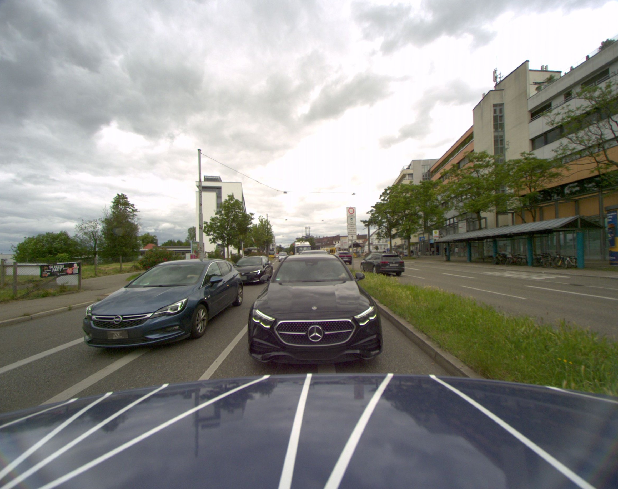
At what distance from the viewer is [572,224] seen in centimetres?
1778

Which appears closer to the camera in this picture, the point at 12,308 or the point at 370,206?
the point at 12,308

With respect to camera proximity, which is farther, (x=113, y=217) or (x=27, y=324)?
(x=113, y=217)

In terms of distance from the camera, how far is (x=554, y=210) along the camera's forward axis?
1051 inches

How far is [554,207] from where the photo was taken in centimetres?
2669

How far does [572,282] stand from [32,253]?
2348 inches

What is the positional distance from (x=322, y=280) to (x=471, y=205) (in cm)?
2716

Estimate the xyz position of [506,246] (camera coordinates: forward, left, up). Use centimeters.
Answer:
(2703, -2233, -30)

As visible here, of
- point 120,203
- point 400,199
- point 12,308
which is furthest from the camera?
point 120,203

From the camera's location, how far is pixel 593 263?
20020 mm

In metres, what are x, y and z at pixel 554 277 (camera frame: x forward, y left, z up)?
(14.53, -15.05, -2.03)

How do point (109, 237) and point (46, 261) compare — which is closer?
point (46, 261)

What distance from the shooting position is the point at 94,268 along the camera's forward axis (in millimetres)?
16614

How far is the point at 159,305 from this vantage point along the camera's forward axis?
3972mm

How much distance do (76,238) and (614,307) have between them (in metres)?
59.1

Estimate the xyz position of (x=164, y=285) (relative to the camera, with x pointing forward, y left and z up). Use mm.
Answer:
(5810, 3530, -1012)

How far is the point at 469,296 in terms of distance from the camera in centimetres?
859

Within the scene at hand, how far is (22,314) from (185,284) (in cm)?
601

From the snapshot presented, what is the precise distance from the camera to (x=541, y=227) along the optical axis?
59.4ft

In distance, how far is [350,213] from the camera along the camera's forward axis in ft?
47.5

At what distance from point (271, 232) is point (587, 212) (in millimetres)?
48824

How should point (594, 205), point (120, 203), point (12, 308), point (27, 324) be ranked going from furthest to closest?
1. point (120, 203)
2. point (594, 205)
3. point (12, 308)
4. point (27, 324)

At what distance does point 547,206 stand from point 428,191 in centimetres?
1344
